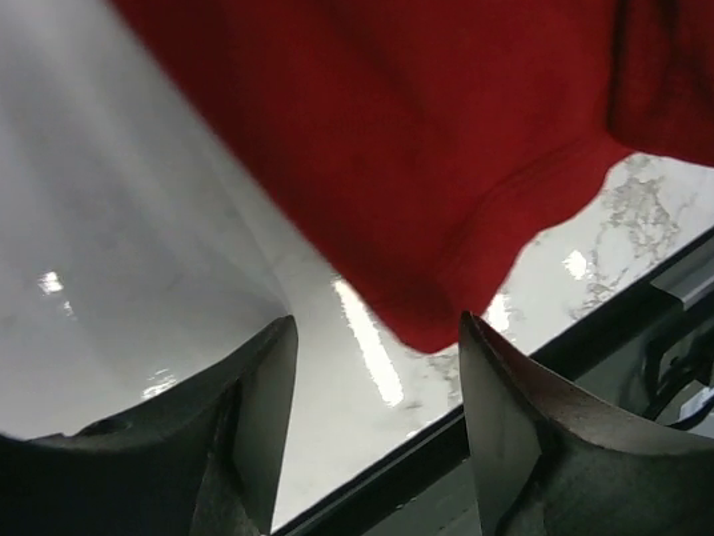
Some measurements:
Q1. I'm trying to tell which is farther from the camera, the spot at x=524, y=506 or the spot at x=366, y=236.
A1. the spot at x=366, y=236

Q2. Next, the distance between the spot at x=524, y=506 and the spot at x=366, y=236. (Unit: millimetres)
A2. 81mm

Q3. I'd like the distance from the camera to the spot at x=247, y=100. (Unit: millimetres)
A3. 113mm

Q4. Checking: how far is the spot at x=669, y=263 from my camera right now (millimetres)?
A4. 263mm

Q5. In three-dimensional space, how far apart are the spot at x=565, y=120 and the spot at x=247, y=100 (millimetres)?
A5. 96mm

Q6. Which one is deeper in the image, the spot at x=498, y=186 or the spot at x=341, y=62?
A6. the spot at x=498, y=186

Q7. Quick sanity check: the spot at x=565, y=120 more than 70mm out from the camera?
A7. yep

